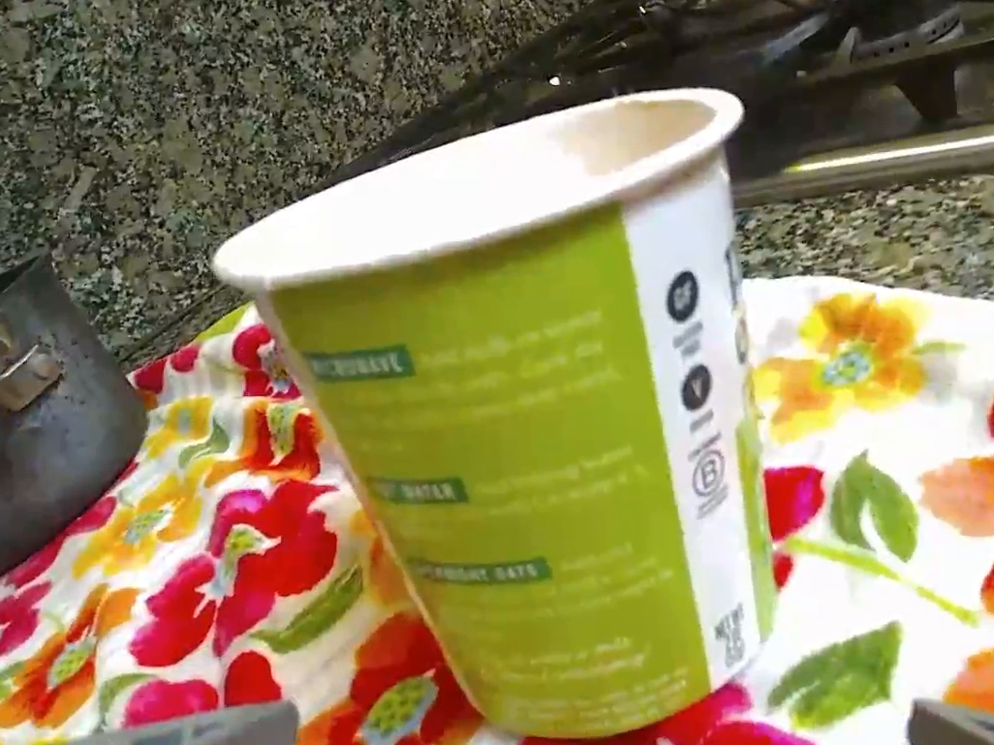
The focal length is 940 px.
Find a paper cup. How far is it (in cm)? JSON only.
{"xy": [501, 314], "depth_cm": 12.0}
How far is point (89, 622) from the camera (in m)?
0.305
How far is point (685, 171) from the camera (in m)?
0.124
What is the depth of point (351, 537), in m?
0.272
